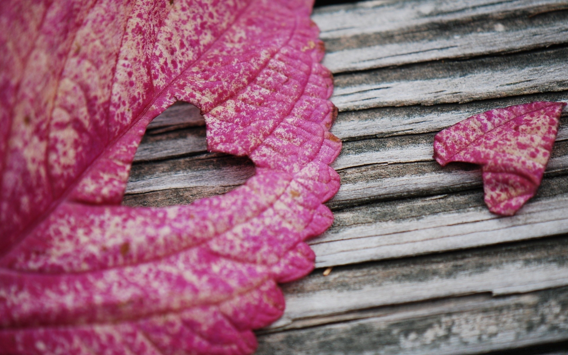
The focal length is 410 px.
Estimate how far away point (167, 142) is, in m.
0.093
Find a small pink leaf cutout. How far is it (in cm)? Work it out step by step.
Location: (504, 150)
Edges: (440, 164), (556, 132)
Apparent span = sqrt((556 - 440)^2 + (164 - 132)^2) = 120 px
True span: about 2.3 cm
Depth = focal length * true span / apparent span = 410 * 2.3 / 120 = 7.9 cm
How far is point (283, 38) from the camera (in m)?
0.092
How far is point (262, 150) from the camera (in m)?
0.078
